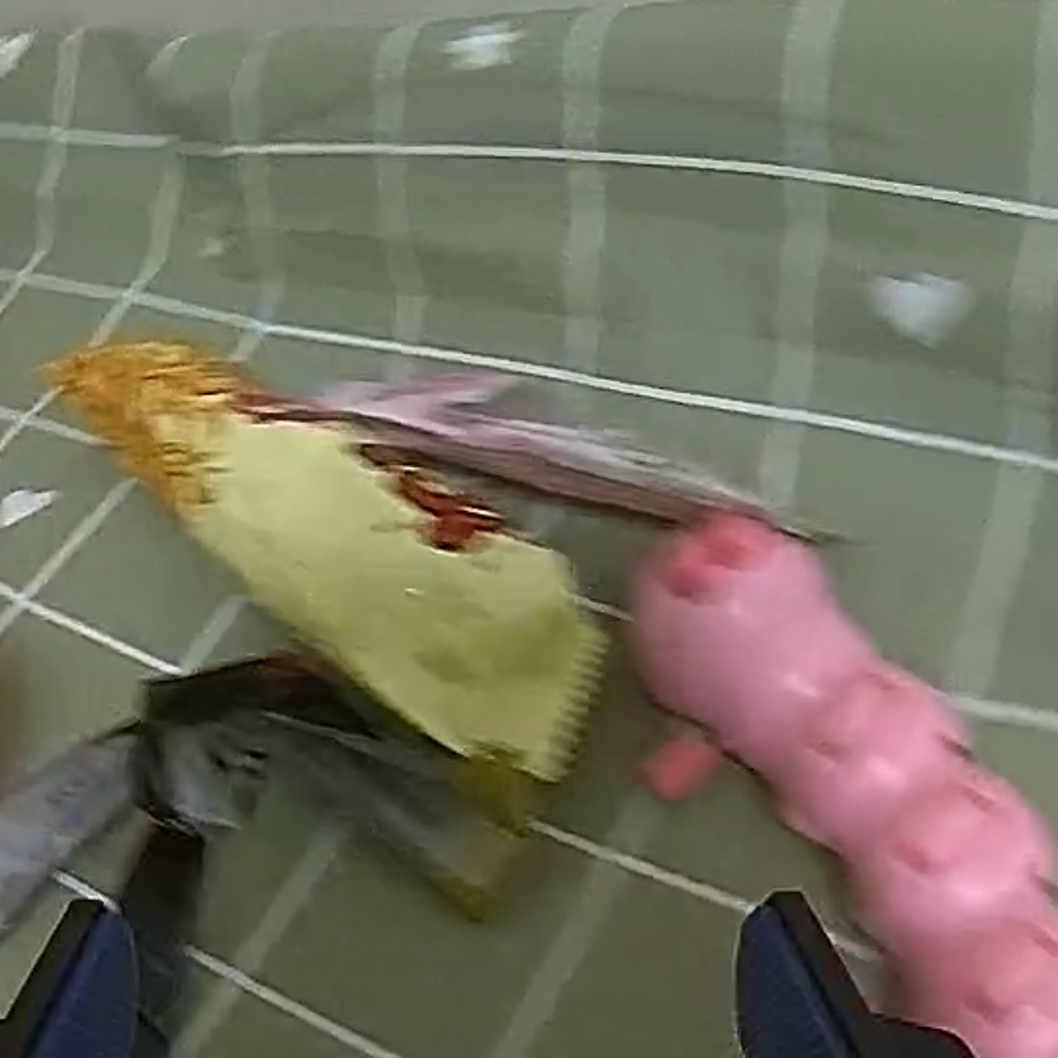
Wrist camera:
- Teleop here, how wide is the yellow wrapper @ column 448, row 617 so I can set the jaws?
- 36 millimetres.
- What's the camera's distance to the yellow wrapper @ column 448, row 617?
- 210 millimetres.
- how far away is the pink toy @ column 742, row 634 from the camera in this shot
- 195 millimetres.
